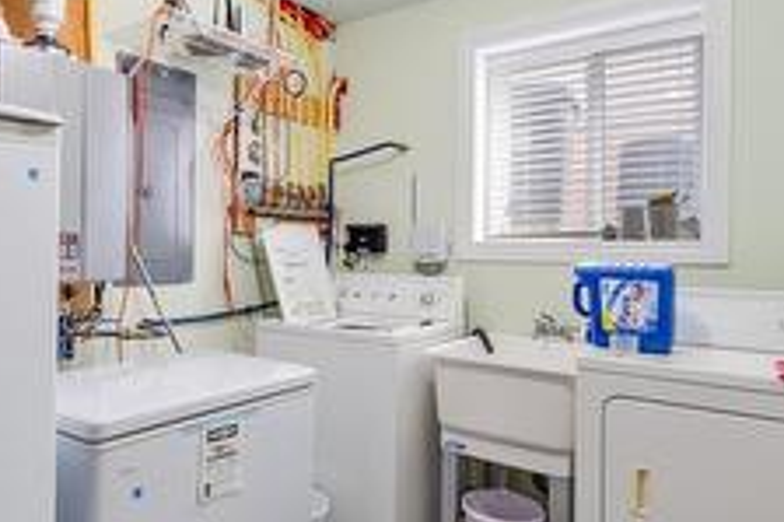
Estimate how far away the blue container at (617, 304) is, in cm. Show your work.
Opposite edges: (571, 303), (676, 303)
Actual span ≈ 34.2 cm
Span in pixels = 676 − 571 = 105 px
Focal length ≈ 610 px
Distance = focal length × actual span ÷ span in pixels = 610 × 34.2 ÷ 105 = 198.7 cm
